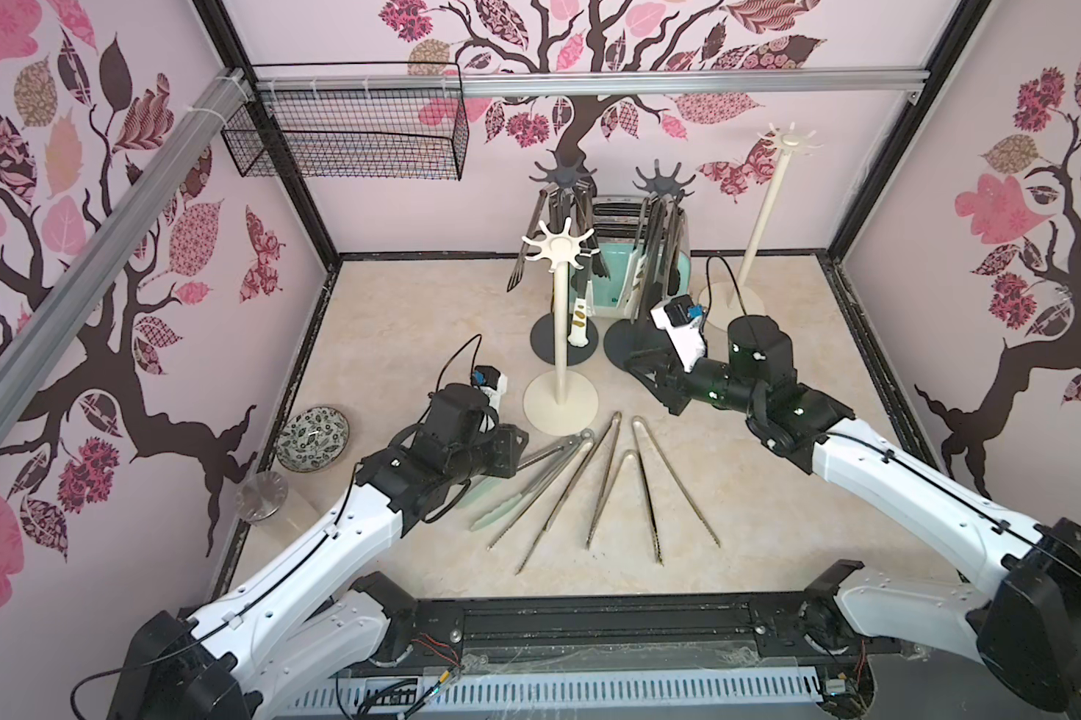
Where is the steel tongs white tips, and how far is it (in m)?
(631, 292), 0.865 m
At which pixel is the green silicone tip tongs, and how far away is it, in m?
(489, 502), 0.875 m
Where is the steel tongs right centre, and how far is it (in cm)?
(636, 423), 96.5 cm
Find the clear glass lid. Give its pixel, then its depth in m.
(260, 496), 0.731 m
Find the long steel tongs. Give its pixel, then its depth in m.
(587, 442), 0.938 m
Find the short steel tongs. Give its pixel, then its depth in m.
(630, 454), 0.923 m
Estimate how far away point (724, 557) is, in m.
0.82
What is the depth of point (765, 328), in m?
0.61
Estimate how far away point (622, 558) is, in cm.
82.4
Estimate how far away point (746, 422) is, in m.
0.61
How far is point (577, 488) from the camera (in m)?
0.89
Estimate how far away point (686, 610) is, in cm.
78.4
